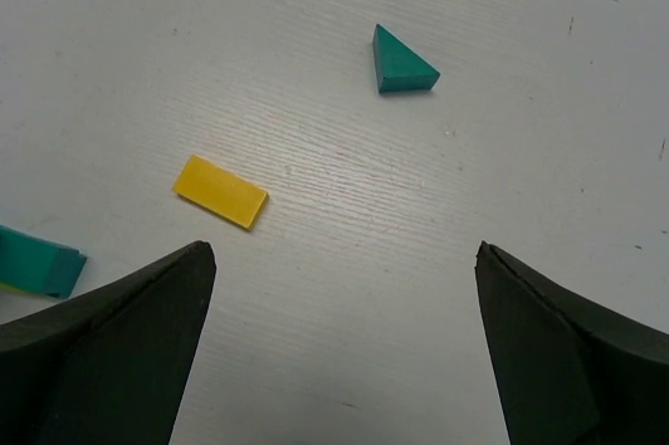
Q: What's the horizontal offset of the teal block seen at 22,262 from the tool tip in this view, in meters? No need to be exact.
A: 0.17 m to the left
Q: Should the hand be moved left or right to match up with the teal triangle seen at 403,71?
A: right
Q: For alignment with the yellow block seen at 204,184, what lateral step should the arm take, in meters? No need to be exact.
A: 0.09 m to the left
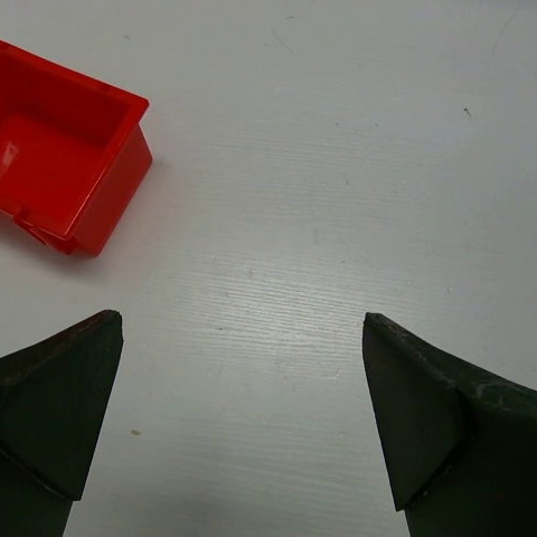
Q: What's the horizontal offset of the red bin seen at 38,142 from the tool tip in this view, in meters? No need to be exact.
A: 0.19 m to the left
